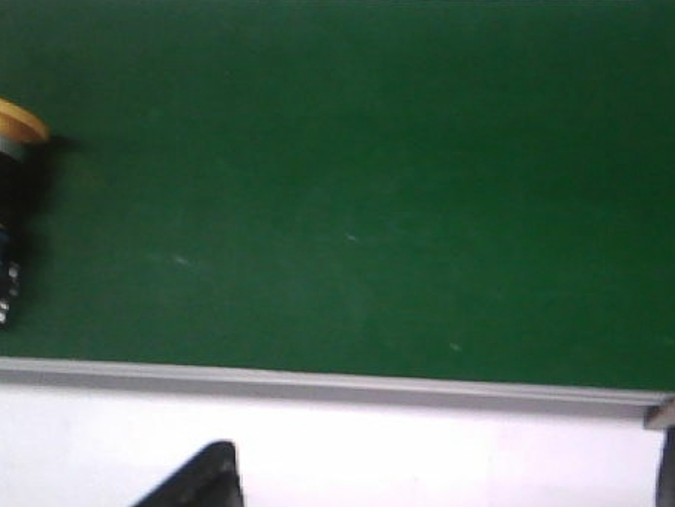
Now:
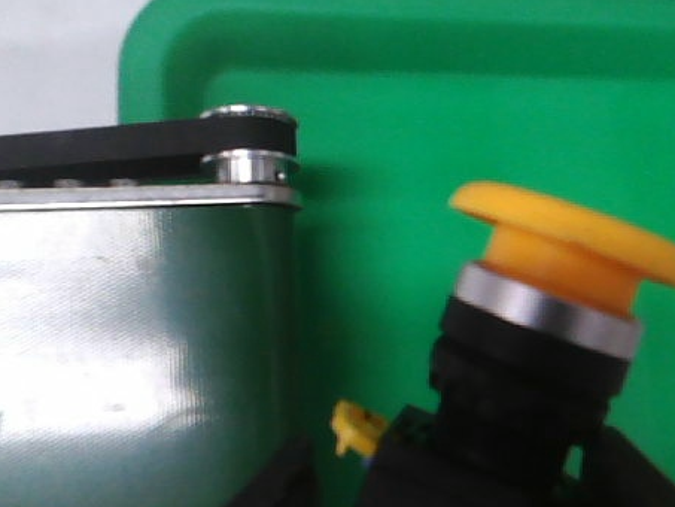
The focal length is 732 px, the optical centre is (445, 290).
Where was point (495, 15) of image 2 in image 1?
out of view
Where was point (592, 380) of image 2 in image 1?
moved
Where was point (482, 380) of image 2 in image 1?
moved
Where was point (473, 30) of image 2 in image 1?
out of view
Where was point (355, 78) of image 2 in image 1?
out of view
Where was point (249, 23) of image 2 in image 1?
out of view
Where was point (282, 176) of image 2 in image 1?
out of view
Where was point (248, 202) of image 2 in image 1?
out of view
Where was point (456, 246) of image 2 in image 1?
out of view
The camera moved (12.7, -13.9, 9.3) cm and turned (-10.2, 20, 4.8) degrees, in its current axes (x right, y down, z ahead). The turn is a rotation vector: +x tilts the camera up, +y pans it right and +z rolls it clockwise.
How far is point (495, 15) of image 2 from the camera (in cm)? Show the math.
In image 1: out of view, so can't triangulate
Estimated depth ≈ 26.7 cm
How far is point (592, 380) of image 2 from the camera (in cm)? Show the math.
In image 1: it moved, so can't triangulate
Estimated depth ≈ 10.3 cm
